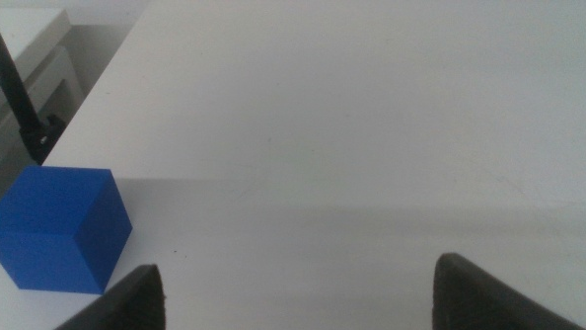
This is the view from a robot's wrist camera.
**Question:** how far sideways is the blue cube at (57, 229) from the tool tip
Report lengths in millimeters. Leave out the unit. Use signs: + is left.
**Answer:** 113

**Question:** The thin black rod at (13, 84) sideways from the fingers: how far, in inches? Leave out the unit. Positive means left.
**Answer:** 9.7

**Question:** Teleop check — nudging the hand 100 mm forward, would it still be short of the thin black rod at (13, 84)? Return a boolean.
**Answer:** True

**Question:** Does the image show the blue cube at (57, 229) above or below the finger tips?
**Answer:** Above

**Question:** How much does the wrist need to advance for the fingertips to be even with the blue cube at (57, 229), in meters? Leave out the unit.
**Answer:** 0.090

